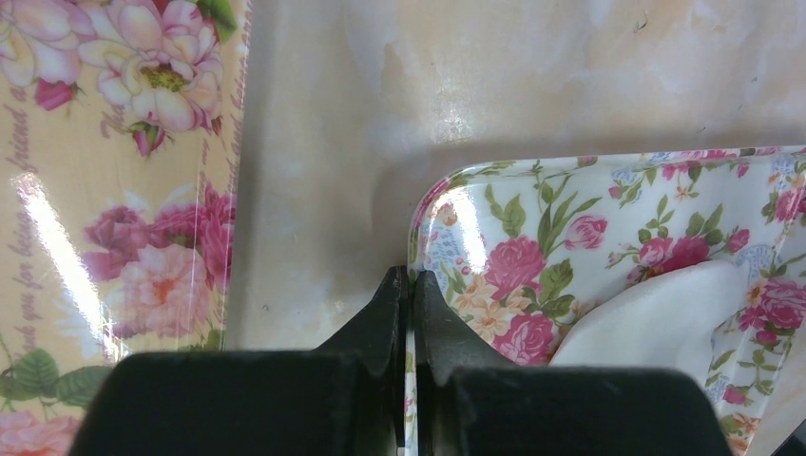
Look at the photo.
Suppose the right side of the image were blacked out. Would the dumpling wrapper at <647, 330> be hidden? yes
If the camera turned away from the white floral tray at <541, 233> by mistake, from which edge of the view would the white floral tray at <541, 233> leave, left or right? right
